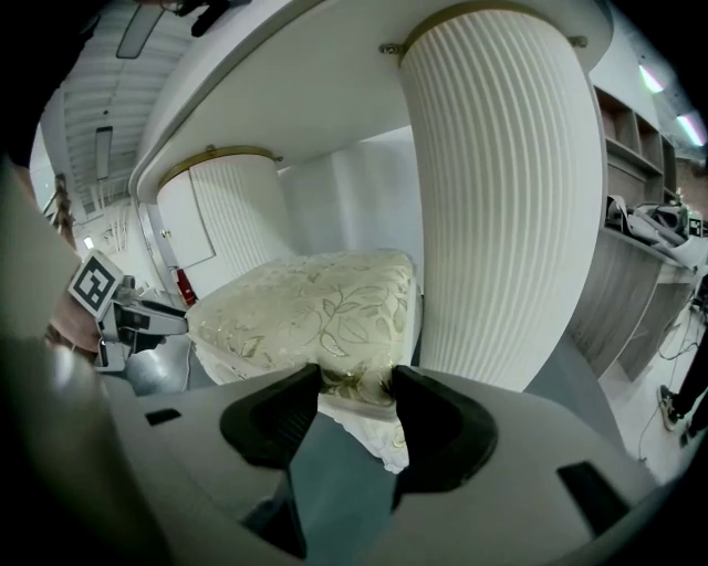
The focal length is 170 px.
point (299, 216) distance from lens = 63.8 cm.
camera range to point (304, 232) = 66.8 cm.
viewer distance to point (344, 244) = 69.2 cm.
sensor-to-point (288, 194) distance = 59.8 cm.
point (304, 232) to point (288, 194) straight line = 17.1 cm.
